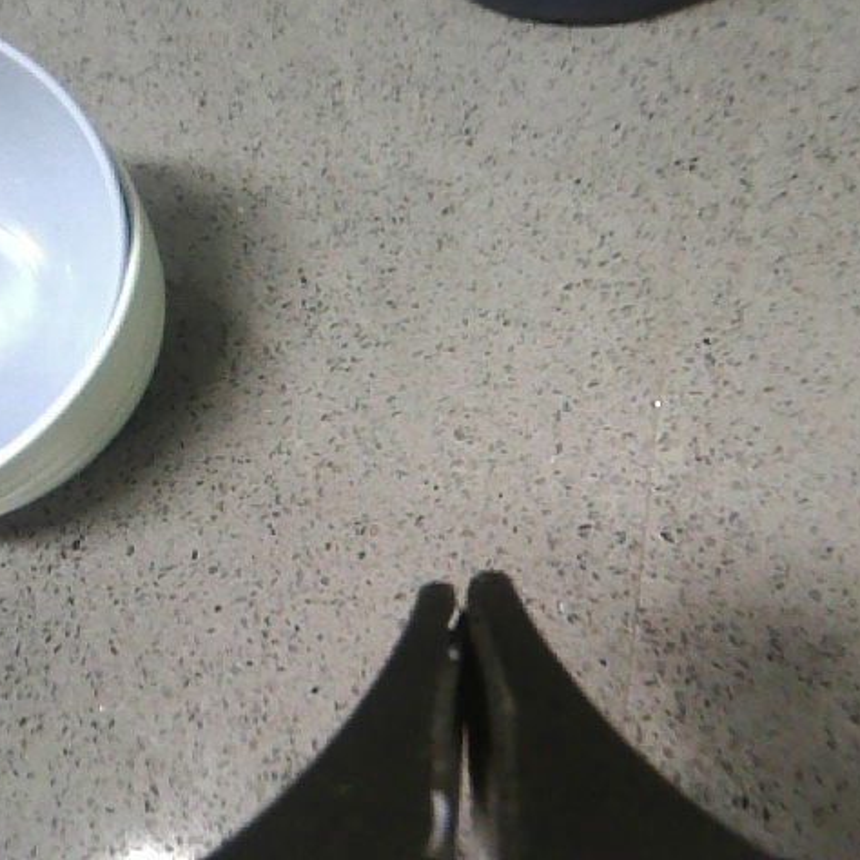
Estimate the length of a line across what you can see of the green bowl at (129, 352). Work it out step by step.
Physical size ≈ 11.9 cm
Opposite edges: (25, 57), (25, 505)
Size in the image = 505 - 57 = 448 px
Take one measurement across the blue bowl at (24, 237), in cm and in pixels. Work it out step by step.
Physical size ≈ 12.0 cm
Opposite edges: (24, 55), (24, 505)
Size in the image = 505 - 55 = 450 px
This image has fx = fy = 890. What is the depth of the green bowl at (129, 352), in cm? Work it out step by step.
Distance = focal length * physical size / size in the image = 890 * 11.9 / 448 = 23.6 cm
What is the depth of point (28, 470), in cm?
22.8
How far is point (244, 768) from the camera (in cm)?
23.5
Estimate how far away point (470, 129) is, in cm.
31.1
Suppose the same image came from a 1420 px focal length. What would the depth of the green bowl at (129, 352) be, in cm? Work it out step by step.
Distance = focal length * physical size / size in the image = 1420 * 11.9 / 448 = 37.7 cm
